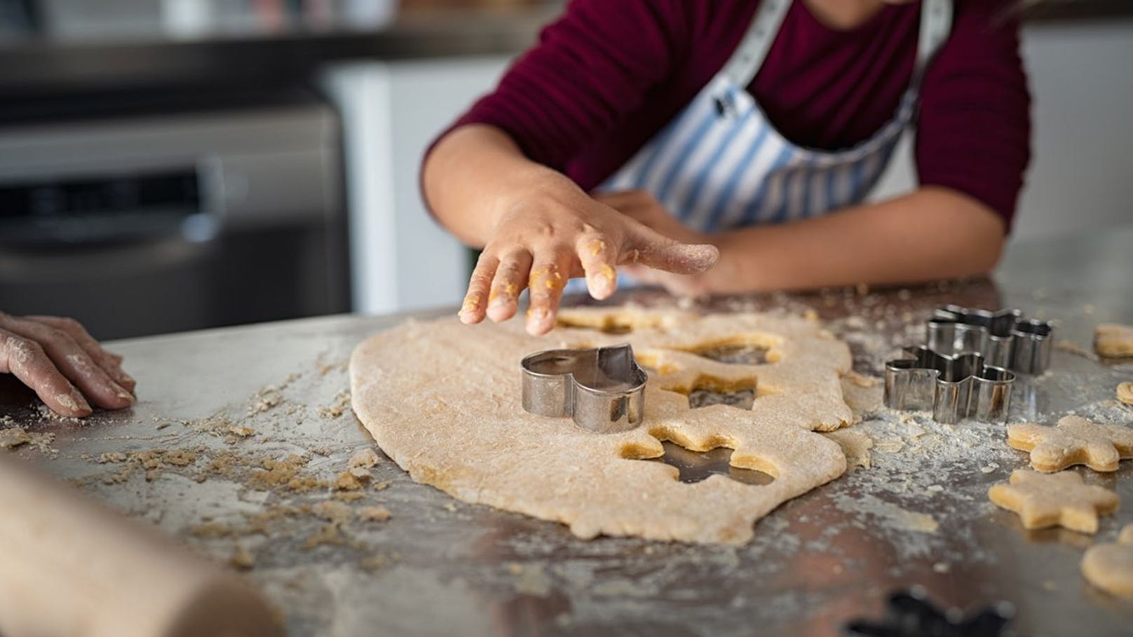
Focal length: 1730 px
[request] Please tell me how long the metal cookie cutter @ (948, 385) is.
A. 1 centimetre B. 3 centimetres C. 7 centimetres D. 15 centimetres
[reply] C.
